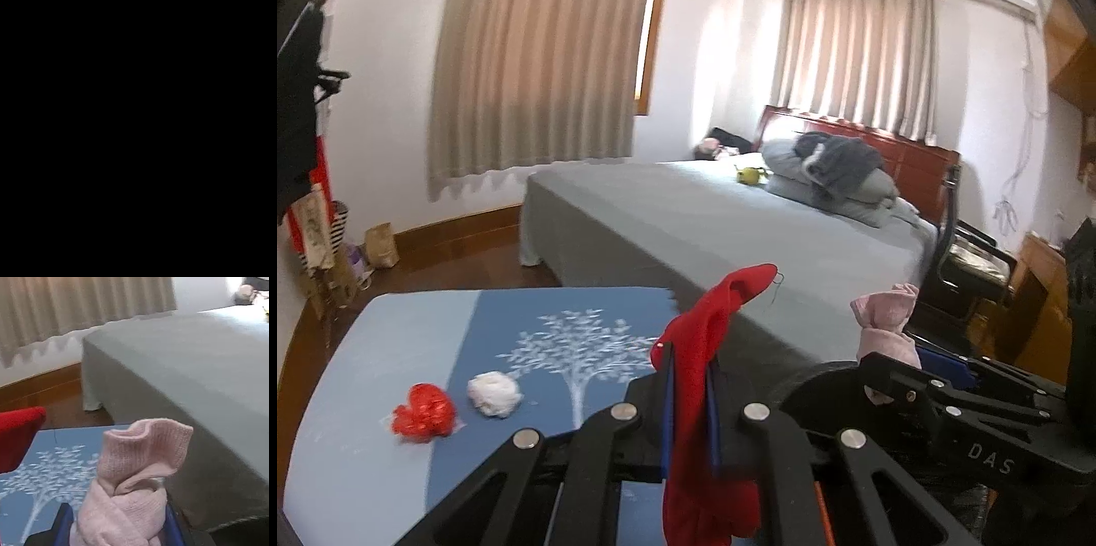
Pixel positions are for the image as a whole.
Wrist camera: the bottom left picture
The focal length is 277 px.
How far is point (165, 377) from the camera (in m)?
0.89
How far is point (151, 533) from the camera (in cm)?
10.7
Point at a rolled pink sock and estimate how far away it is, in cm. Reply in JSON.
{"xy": [127, 518], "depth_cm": 10.7}
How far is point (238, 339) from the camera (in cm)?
113.3
